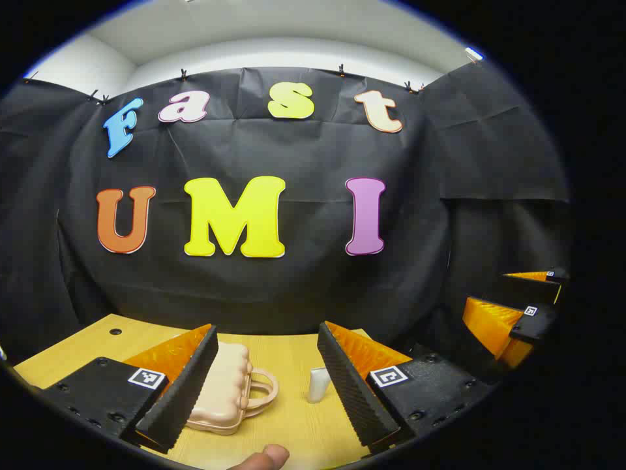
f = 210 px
Depth of the small whitish container at 317,384 from the viewer? Reply in plain English. Estimated at 289 millimeters.
How far into the scene is the point at 292,202, counting from the camera? Reply in plain English. 653 millimeters from the camera.
Which is nearest the camera out of the point at 413,291 and the point at 240,168? Reply in plain English. The point at 240,168, by the look of it.
In this picture, how far from the camera is the point at 120,173? Reply in plain English. About 517 millimeters from the camera.
Along the viewing direction, how far away is the point at 411,185? Reply in plain English. 745 millimeters from the camera.
